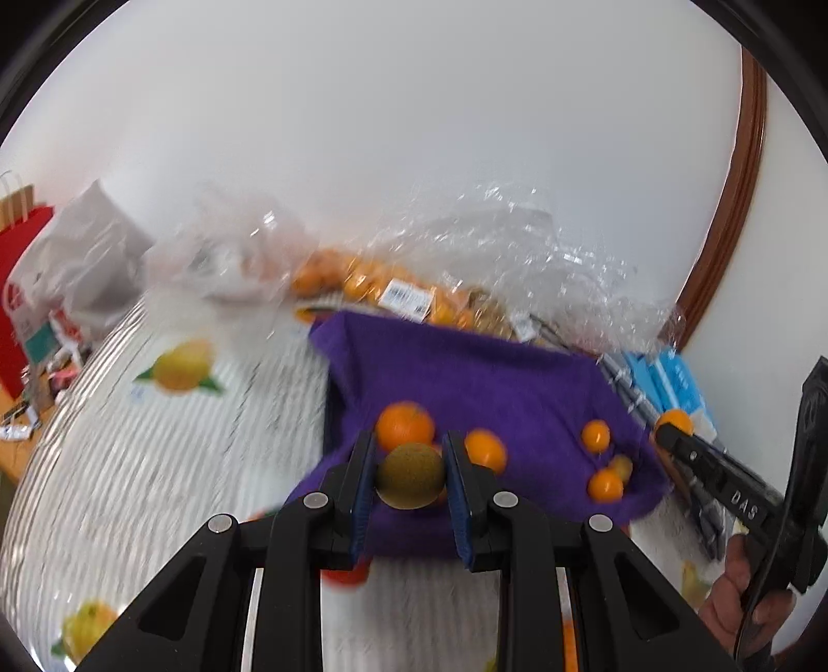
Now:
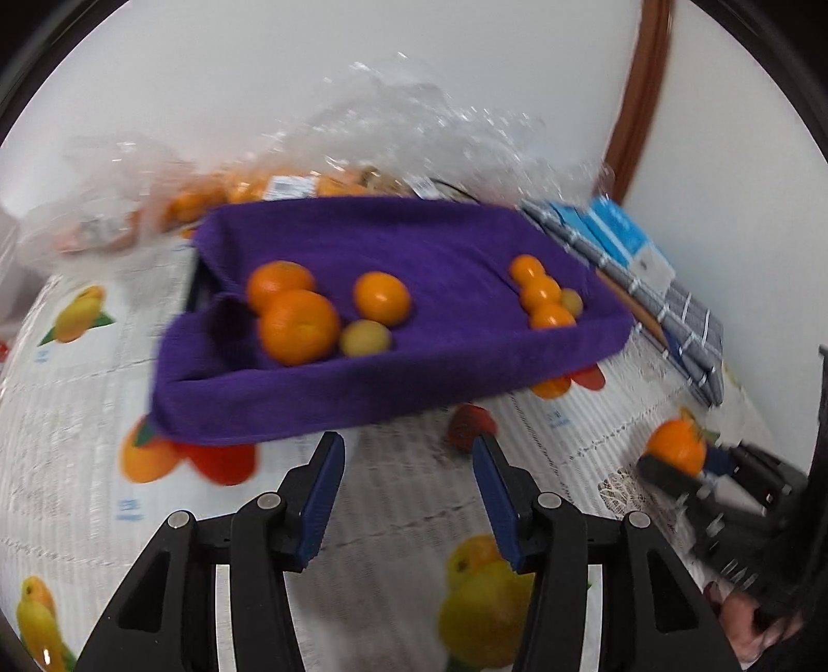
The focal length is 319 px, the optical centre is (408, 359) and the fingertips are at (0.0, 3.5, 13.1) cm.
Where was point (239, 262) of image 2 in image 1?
[361, 381]
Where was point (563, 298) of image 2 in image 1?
[618, 464]
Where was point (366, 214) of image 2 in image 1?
[473, 350]
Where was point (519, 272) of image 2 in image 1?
[590, 437]
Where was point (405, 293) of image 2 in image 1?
[503, 454]
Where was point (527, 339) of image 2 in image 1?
[583, 503]
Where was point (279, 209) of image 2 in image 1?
[400, 330]
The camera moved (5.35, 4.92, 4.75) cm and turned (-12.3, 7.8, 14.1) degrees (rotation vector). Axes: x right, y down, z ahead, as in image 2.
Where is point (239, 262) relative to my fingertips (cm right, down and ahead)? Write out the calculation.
In image 1: (361, 381)
Lens distortion: too large to triangulate
Estimated depth: about 21.6 cm
Right of the camera: about -13.2 cm
Down from the camera: about -7.5 cm
Offset = (right, down, depth) - fingertips = (-13.2, -7.5, 21.6) - (0.0, 3.5, 13.1) = (-13.2, -11.0, 8.5) cm
If I closed now, would that point be between the fingertips? no
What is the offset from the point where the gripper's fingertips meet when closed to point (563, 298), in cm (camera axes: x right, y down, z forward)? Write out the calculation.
In image 1: (618, 464)
Lens distortion: too large to triangulate
Estimated depth: about 24.0 cm
Right of the camera: about 12.9 cm
Down from the camera: about -5.1 cm
Offset = (right, down, depth) - fingertips = (12.9, -5.1, 24.0) - (0.0, 3.5, 13.1) = (12.9, -8.6, 10.9) cm
If I closed now, would that point be between the fingertips? no
